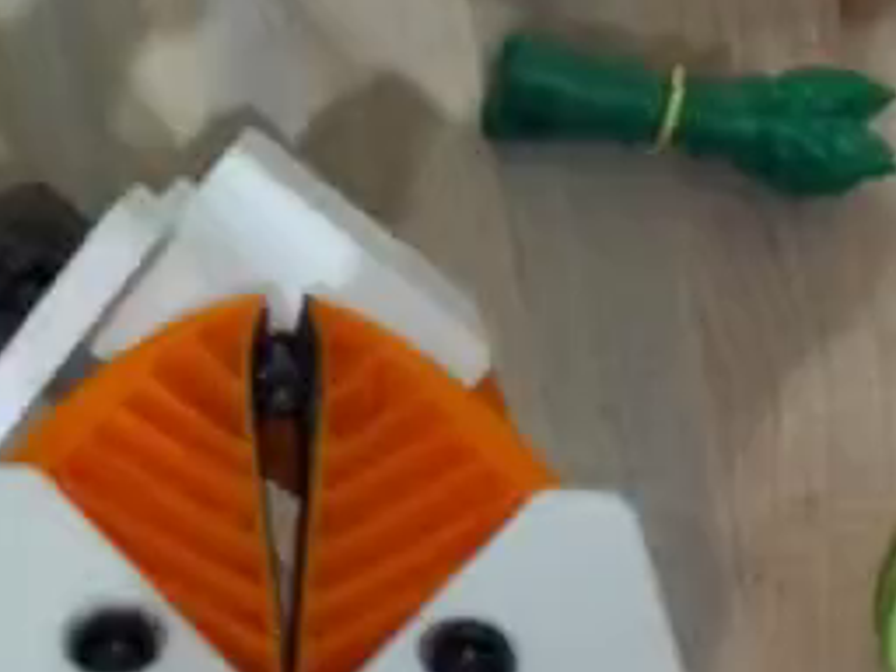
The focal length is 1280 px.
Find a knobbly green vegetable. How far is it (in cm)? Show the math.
Location: (694, 113)
Edge pixels: (488, 92), (888, 140)
Apparent size = √((888 - 488)² + (140 - 92)²) = 403 px
True size ≈ 9.8 cm
Distance = focal length · true size / apparent size = 1280 · 9.8 / 403 = 31.1 cm
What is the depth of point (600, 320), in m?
0.36
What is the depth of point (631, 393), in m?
0.37
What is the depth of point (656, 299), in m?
0.36
